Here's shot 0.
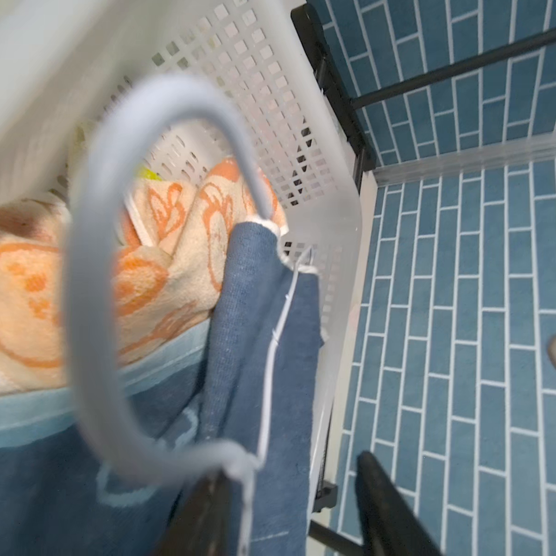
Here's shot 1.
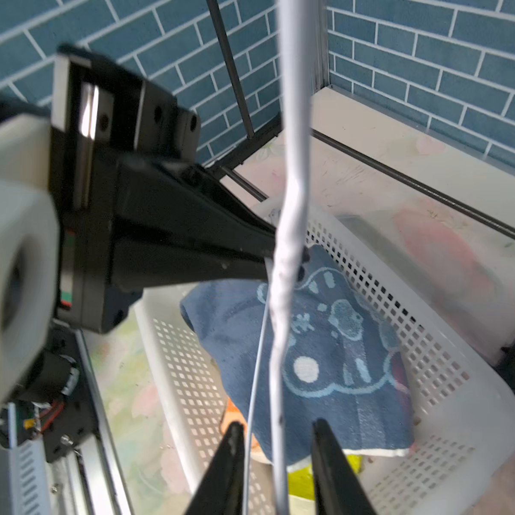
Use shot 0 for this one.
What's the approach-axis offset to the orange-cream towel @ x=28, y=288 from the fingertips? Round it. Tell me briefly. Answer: 4 cm along the approach axis.
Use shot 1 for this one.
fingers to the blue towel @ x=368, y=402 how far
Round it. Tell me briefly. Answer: Close to 22 cm.
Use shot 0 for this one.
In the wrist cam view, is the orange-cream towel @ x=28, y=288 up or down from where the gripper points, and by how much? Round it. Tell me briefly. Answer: Go 4 cm up.
